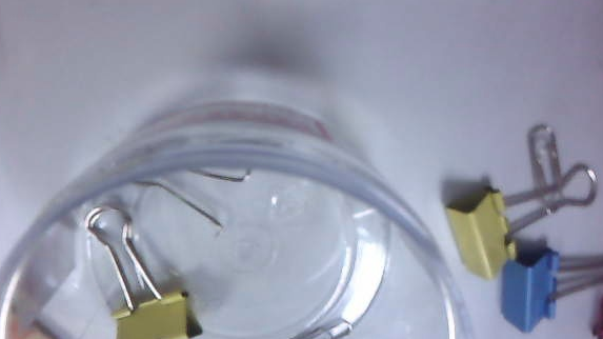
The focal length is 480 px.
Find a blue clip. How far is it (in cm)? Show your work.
Position in the image: (529, 278)
Opposite edges: (526, 332), (532, 253)
Span in the image = sqrt((532 - 526)^2 + (332 - 253)^2) = 79 px
Physical span: about 2.7 cm
Distance from the camera = focal length * physical span / span in the image = 480 * 2.7 / 79 = 16.4 cm
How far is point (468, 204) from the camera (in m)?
0.153
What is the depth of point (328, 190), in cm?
15.0
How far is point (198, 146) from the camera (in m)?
0.136
